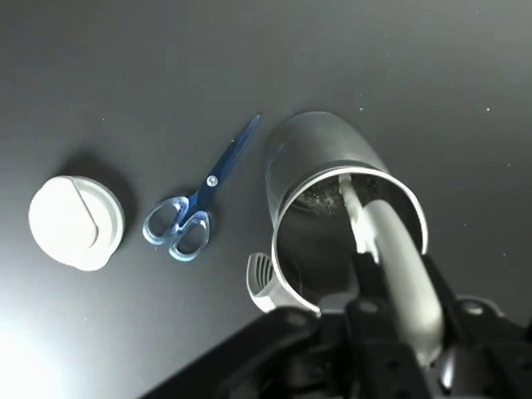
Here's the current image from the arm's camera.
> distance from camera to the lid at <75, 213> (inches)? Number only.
18.8
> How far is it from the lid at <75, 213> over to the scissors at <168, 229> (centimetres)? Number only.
8.6
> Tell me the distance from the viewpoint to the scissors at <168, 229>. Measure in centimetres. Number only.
50.3
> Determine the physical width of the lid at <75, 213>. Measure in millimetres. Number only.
87
